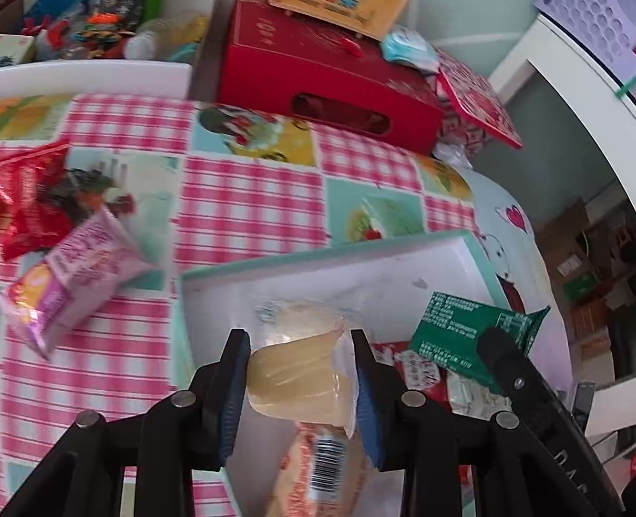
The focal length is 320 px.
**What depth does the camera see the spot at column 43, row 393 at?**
The estimated depth of the spot at column 43, row 393 from the camera is 138 mm.

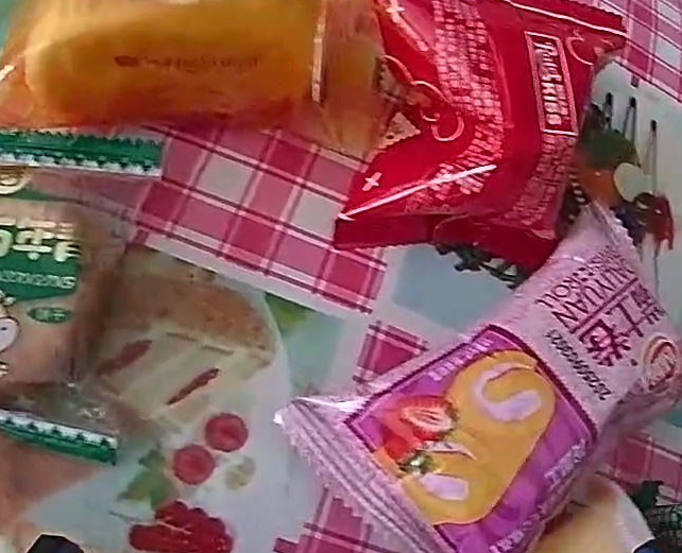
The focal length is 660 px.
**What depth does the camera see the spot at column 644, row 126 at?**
The estimated depth of the spot at column 644, row 126 from the camera is 212 mm.

